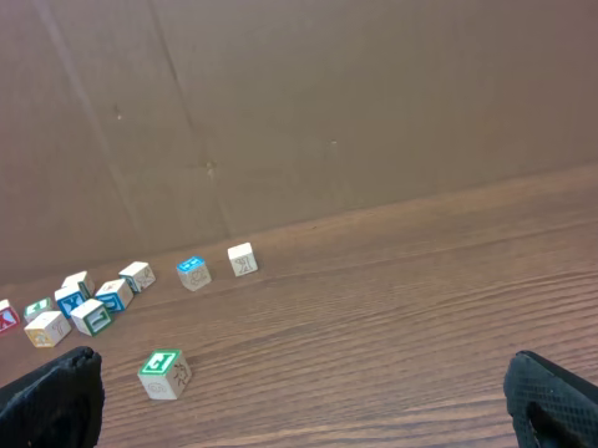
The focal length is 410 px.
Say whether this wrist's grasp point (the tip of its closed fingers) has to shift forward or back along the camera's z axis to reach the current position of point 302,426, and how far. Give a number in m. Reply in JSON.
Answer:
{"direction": "forward", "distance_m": 0.208}

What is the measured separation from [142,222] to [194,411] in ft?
1.28

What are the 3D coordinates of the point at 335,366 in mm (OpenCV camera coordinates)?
(32, 123, 348)

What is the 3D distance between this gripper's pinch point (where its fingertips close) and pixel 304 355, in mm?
287

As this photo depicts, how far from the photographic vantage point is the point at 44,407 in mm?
75

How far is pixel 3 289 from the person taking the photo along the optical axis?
27.63 inches

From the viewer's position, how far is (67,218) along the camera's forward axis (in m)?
0.67

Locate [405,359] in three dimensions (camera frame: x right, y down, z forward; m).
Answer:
(0.089, 0.113, 0.335)

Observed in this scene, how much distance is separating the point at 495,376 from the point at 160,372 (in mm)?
273

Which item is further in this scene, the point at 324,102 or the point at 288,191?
the point at 288,191

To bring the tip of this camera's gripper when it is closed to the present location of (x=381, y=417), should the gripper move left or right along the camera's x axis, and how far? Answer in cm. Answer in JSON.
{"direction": "right", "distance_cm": 5.7}

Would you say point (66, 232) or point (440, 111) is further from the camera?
point (66, 232)

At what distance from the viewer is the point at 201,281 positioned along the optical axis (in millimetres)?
527

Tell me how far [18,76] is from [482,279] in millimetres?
654

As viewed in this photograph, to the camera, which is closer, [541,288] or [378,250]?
[541,288]

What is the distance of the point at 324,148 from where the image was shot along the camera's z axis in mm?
587

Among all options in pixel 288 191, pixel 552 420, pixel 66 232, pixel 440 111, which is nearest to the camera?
pixel 552 420

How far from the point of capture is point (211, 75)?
21.69 inches

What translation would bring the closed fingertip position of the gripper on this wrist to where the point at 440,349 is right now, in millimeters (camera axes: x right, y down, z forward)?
(116, 71, 241)

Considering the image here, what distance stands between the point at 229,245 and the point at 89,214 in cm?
23.9

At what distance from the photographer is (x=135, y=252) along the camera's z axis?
2.249 feet

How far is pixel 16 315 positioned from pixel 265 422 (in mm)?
440

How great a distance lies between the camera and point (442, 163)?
0.59 m

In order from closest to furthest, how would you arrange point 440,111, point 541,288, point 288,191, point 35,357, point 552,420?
1. point 552,420
2. point 541,288
3. point 35,357
4. point 440,111
5. point 288,191

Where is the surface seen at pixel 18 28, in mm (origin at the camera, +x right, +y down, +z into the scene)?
(-371, -259, 541)

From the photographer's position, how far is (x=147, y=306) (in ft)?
1.71

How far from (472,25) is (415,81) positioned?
96mm
